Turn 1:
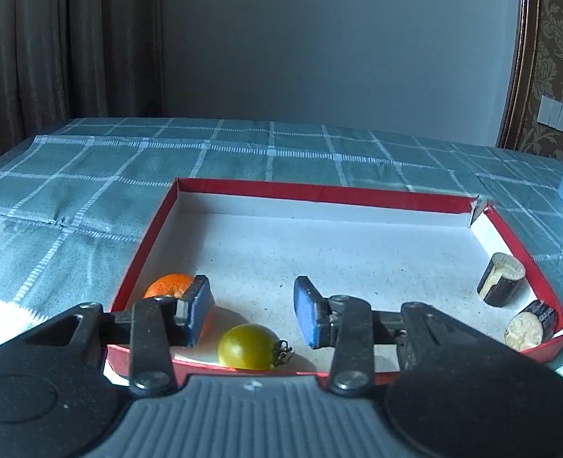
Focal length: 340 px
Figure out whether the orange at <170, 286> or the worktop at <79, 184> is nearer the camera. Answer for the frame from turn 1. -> The orange
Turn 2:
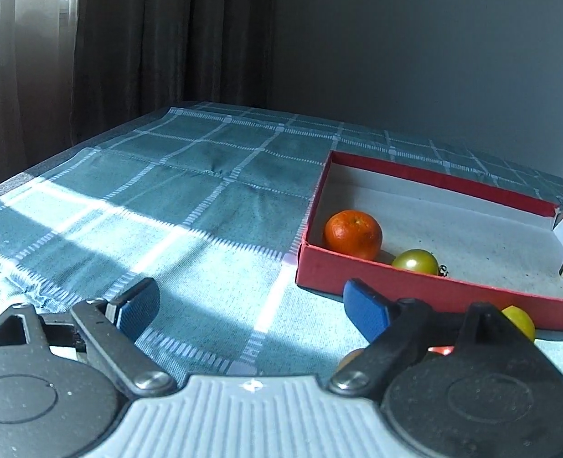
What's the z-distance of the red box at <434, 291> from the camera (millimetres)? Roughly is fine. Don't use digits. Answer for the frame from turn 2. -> One hundred ninety-nine millimetres
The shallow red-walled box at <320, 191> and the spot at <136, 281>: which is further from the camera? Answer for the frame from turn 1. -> The shallow red-walled box at <320, 191>
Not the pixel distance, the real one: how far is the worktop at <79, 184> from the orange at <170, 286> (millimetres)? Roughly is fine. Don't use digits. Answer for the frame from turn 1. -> Two hundred thirty-seven millimetres
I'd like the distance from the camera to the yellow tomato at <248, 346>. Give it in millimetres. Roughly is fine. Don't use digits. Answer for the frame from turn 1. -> One hundred sixty-five millimetres
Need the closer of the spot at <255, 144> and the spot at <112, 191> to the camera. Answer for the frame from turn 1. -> The spot at <112, 191>
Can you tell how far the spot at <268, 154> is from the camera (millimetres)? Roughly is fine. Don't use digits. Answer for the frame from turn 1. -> Four hundred fifty-one millimetres
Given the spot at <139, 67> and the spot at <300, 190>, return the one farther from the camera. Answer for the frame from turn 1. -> The spot at <139, 67>
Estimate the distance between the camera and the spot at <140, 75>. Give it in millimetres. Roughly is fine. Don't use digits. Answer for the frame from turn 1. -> One thousand forty-nine millimetres
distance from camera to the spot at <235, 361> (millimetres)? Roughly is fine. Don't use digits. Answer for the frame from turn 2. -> One hundred sixty-six millimetres
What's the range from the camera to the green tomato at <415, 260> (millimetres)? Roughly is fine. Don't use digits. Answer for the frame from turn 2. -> Two hundred ten millimetres
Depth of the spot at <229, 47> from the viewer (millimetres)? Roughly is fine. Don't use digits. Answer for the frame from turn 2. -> One thousand sixty-four millimetres
